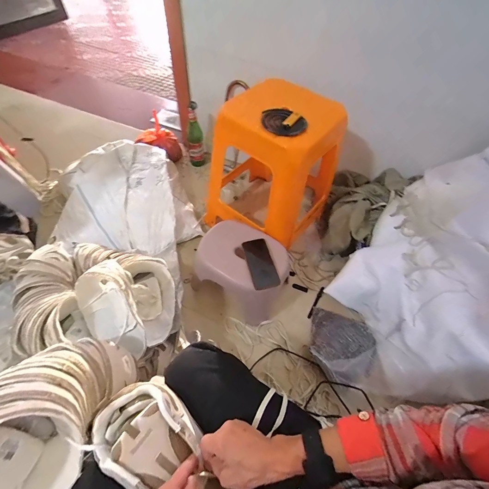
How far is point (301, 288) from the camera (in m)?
0.963
